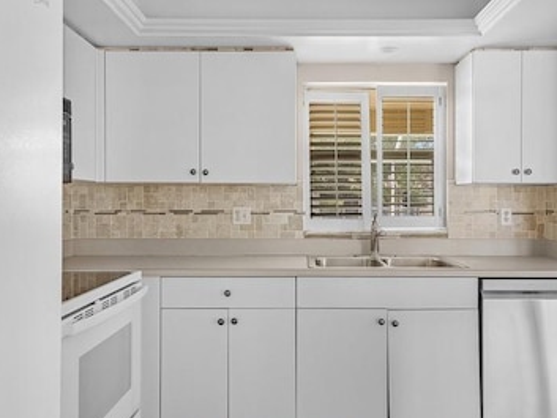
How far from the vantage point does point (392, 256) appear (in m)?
3.55

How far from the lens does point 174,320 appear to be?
9.82ft

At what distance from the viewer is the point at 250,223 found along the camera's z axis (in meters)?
3.63

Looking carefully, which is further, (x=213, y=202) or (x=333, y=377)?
(x=213, y=202)

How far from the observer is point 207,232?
364 centimetres

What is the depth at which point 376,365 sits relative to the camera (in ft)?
9.63

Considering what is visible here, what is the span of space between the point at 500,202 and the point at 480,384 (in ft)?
3.89

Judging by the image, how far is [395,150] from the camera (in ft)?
12.1

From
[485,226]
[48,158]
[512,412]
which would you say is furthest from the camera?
[485,226]

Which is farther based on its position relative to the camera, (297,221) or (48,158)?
(297,221)

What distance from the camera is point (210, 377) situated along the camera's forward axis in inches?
118

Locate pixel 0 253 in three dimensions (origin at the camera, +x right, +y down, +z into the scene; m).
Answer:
(-0.44, 0.07, 0.99)

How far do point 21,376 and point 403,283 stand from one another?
7.08 ft

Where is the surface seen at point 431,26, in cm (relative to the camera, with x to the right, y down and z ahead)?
(79, -94, 298)

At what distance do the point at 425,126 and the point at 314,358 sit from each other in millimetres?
1622

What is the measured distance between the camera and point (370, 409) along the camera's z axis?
2.93 meters

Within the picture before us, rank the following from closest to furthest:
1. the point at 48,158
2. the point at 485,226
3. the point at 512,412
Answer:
the point at 48,158 < the point at 512,412 < the point at 485,226

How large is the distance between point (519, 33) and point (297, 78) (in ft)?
4.31

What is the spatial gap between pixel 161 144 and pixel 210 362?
1209 mm

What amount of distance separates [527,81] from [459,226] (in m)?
0.95

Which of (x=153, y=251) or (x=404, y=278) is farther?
(x=153, y=251)

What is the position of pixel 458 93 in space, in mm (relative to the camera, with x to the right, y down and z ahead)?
(1090, -697, 3492)

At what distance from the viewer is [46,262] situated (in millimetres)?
1161
